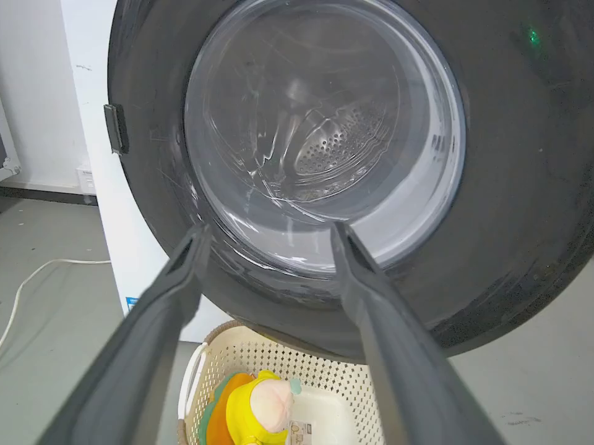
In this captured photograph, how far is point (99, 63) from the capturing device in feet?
1.186

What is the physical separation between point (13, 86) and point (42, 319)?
77.2 cm

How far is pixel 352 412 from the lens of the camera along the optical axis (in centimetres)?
54.0

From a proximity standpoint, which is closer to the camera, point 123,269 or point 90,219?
point 123,269

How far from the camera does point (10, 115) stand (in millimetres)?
923

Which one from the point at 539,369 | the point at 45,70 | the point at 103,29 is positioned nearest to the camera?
the point at 103,29

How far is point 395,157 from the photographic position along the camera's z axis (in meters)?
0.440

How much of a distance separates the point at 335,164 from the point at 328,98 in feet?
0.304

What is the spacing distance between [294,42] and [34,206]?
116.2 cm

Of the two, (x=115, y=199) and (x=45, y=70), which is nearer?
(x=115, y=199)

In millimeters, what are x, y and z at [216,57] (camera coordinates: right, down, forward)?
(-101, -208, 376)

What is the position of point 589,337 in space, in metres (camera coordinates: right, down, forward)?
(0.795, 0.313, 0.802)

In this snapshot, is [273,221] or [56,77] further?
[56,77]

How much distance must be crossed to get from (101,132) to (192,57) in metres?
0.165

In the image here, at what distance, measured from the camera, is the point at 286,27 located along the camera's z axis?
0.371 metres

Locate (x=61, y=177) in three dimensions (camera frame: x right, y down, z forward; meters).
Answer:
(-0.853, -0.165, 1.031)

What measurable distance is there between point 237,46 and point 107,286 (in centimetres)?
67.5

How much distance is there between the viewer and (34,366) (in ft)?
1.766

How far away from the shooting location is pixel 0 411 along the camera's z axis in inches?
18.07

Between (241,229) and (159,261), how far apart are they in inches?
6.45

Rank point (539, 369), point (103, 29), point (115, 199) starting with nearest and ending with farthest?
point (103, 29) < point (115, 199) < point (539, 369)

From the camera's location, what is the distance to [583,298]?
943 millimetres

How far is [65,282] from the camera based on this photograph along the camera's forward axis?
733mm
